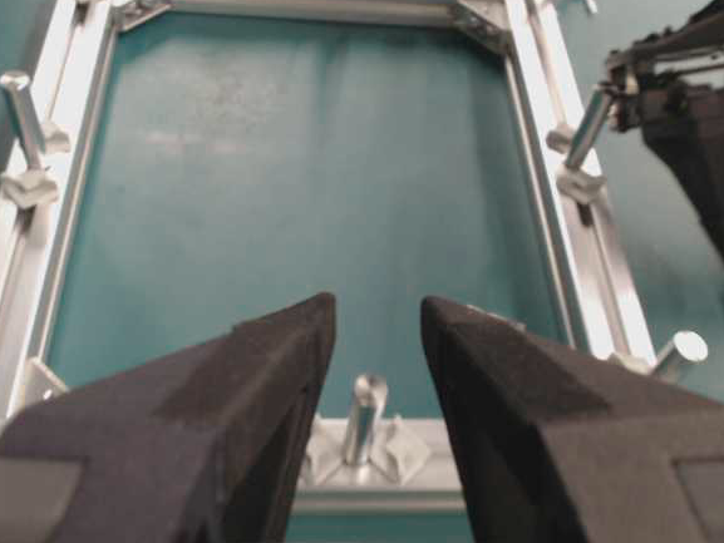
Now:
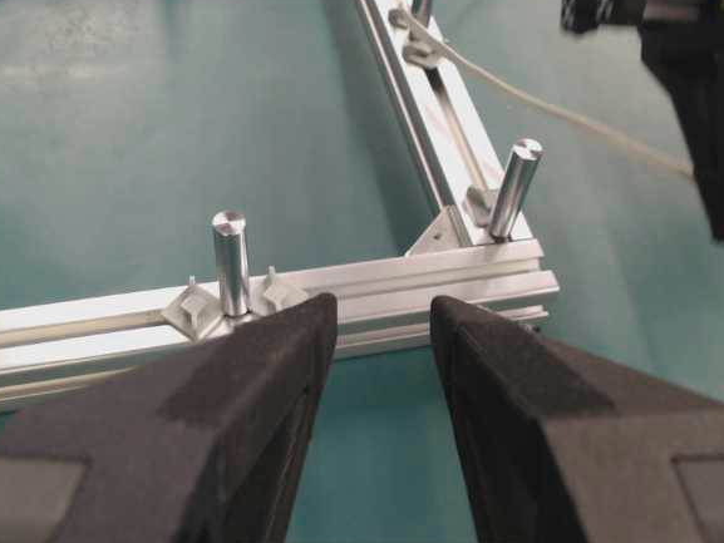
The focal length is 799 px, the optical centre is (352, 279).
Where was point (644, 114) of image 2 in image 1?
out of view
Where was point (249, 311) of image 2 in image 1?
[368, 460]
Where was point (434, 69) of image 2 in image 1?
[587, 205]
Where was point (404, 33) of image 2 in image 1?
[561, 157]
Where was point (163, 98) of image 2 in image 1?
[304, 187]
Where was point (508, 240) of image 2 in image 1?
hidden
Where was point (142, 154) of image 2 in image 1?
[276, 248]
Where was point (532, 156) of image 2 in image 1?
[697, 359]
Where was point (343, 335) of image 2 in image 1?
[458, 494]
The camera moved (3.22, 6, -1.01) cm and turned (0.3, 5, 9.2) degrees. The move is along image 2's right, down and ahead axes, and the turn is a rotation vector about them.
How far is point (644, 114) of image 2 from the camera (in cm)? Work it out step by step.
Match in image 1: out of view, so can't triangulate
Estimated depth ≈ 46.1 cm
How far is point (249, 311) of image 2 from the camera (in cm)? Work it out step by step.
Match in image 1: (368, 460)
Lens distortion: small
With the camera's turn undone = (368, 460) rotated by (-0.3, -5, -9.2) degrees = (328, 465)
Parallax in y = 465 - 311 = 154 px
Pixels from centre = 465 - 279 = 186 px
Depth = (focal length * move down - pixels from centre * move ahead) / parallax = (799 * 6 - 186 * (-1.01)) / 154 = (4794 - (-187.86)) / 154 = 4981.86 / 154 = 32.3 cm
